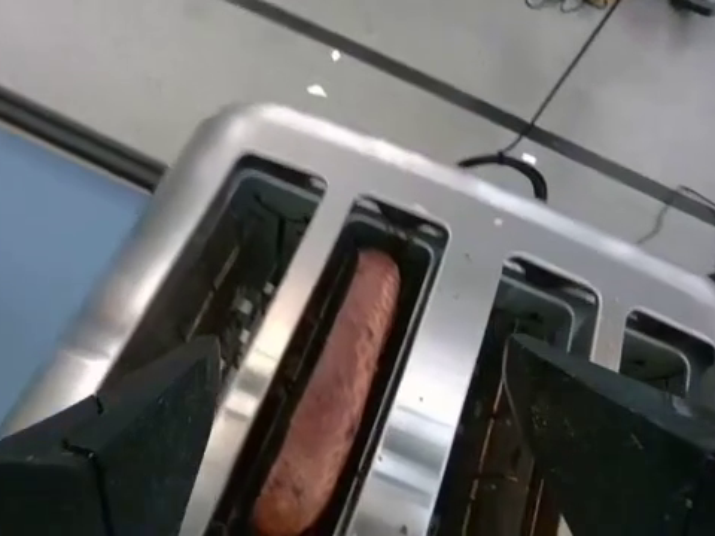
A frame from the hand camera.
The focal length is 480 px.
Camera distance of the brown bagel at pixel (338, 378) in inches? Roughly is fine. Tell me briefly.
Answer: Maybe 6 inches.
please estimate depth for the spot at (666, 52)
In inches, please. Roughly is fine. Tell me briefly.
Answer: 79 inches from the camera.
What's the camera's distance to the spot at (536, 237) in inches? Roughly is fine. Tell me briefly.
Answer: About 7 inches.
What's the depth of the spot at (627, 73) in this frame in inches? Roughly is fine. Tell me briefly.
Answer: The camera is 75 inches from the spot at (627, 73).
which one is more distant the spot at (615, 109) or the spot at (325, 503)
Tell me briefly.
Answer: It would be the spot at (615, 109).
please estimate depth for the spot at (608, 352)
In inches, please. Roughly is fine. Tell me briefly.
Answer: 7 inches, roughly.
distance from camera to the spot at (376, 317) in inches? Roughly is fine. Tell me briefly.
Answer: Roughly 6 inches.
